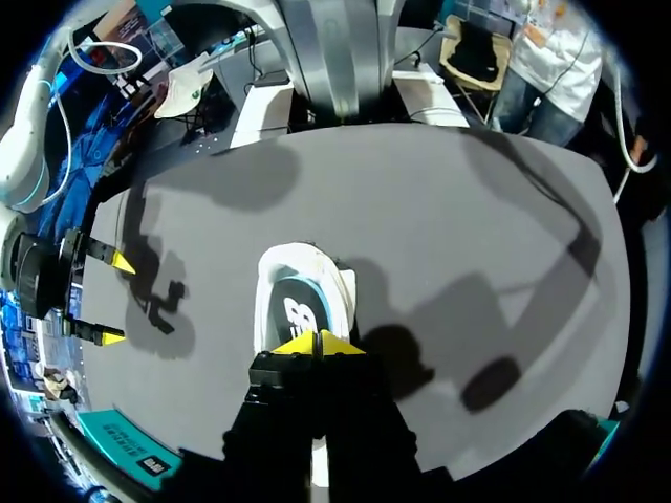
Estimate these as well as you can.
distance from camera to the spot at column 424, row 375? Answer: Approximately 216mm
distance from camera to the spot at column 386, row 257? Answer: Approximately 264mm
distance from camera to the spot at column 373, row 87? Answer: Approximately 532mm
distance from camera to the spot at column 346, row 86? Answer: Approximately 496mm
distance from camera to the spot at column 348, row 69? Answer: Approximately 439mm
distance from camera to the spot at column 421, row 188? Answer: Approximately 281mm
